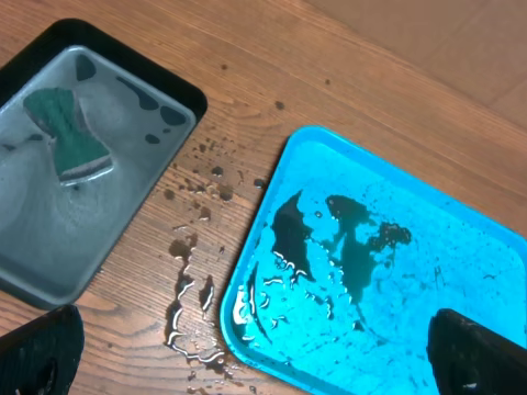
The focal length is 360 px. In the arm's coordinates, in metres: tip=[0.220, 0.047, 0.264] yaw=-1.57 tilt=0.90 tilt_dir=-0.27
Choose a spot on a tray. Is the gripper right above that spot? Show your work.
Tray: at (19, 221)
Spot straight below the gripper: (160, 340)
Error right in the image ≈ -0.139 m
Error up in the image ≈ 0.100 m
Image right, in the arm's axes = (cos(yaw), sin(yaw)) = (cos(-1.57), sin(-1.57)) = (0.001, -1.000)
Image up, in the arm's axes = (-sin(yaw), cos(yaw)) = (1.000, 0.001)
Move = error right × image right + error up × image up = -0.139 × (0.001, -1.000) + 0.100 × (1.000, 0.001) = (0.100, 0.139) m
New position = tip + move = (0.220, 0.047) + (0.100, 0.139) = (0.320, 0.186) m
Length of the move = √(0.100² + 0.139²) = 0.171 m
Lined up (within 0.02 m)? 0.171 ≥ 0.02, so no
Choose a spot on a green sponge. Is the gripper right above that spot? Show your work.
Green sponge: at (80, 153)
Spot straight below the gripper: (160, 340)
Error right in the image ≈ -0.096 m
Error up in the image ≈ 0.167 m
Image right, in the arm's axes = (cos(yaw), sin(yaw)) = (cos(-1.57), sin(-1.57)) = (0.001, -1.000)
Image up, in the arm's axes = (-sin(yaw), cos(yaw)) = (1.000, 0.001)
Move = error right × image right + error up × image up = -0.096 × (0.001, -1.000) + 0.167 × (1.000, 0.001) = (0.167, 0.096) m
New position = tip + move = (0.220, 0.047) + (0.167, 0.096) = (0.387, 0.143) m
Length of the move = √(0.167² + 0.096²) = 0.193 m
Lined up (within 0.02 m)? 0.193 ≥ 0.02, so no
